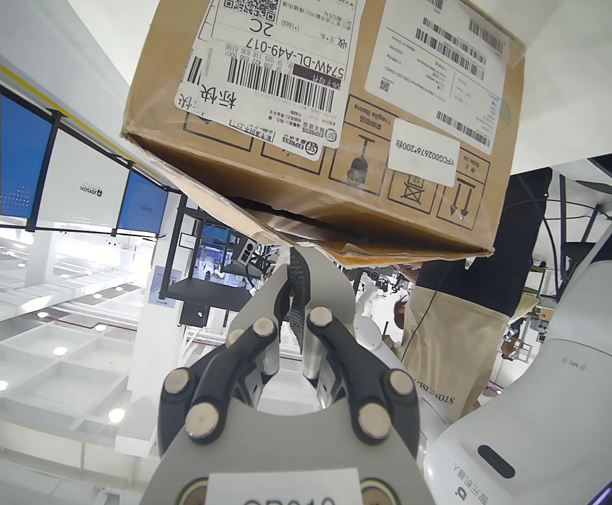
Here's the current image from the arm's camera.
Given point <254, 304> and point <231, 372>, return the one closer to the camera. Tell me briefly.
Checking point <254, 304> against point <231, 372>, the one with less depth is point <231, 372>.

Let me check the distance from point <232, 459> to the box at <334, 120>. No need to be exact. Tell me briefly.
Point <232, 459> and the box at <334, 120> sit about 14 cm from each other.

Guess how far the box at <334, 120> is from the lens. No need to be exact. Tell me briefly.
From where the picture was taken, the box at <334, 120> is about 12 cm away.

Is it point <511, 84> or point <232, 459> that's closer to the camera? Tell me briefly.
In the depth comparison of point <511, 84> and point <232, 459>, the closer one is point <232, 459>.

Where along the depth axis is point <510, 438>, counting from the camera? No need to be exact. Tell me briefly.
The camera is separated from point <510, 438> by 37 cm.

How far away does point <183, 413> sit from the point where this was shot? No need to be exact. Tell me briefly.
The camera sees point <183, 413> at a depth of 6 cm.

